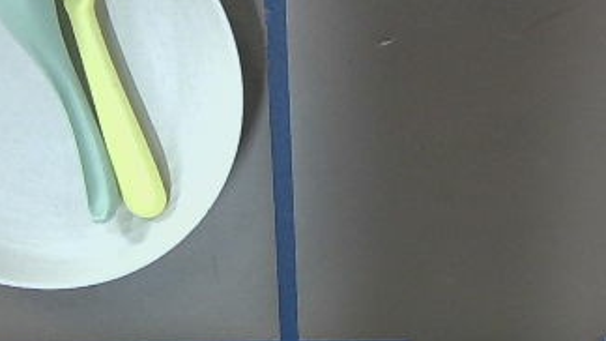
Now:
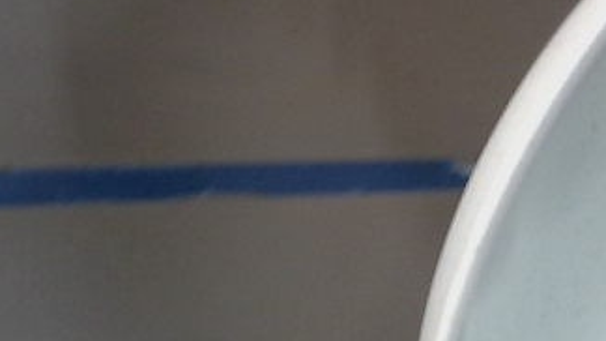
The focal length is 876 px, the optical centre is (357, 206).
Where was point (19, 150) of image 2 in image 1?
out of view
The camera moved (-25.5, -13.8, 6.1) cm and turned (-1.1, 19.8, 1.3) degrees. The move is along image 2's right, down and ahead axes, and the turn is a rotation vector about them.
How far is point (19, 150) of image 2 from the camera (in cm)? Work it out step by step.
Match in image 1: out of view, so can't triangulate
Estimated depth ≈ 22.0 cm
